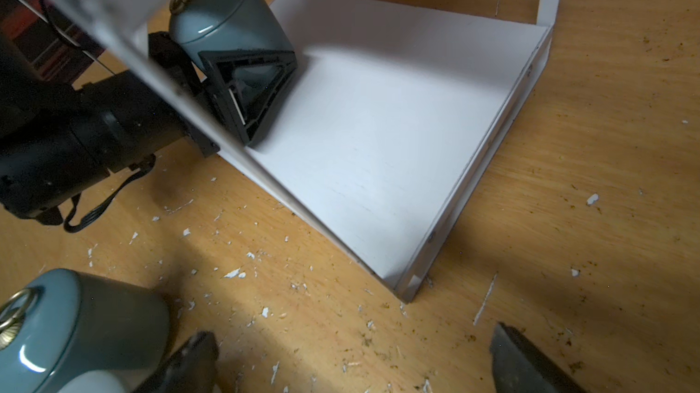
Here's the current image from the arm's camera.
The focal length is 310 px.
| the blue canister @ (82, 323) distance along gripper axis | 7 centimeters |
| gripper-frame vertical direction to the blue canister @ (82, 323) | Down |
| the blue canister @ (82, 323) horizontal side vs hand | Left |
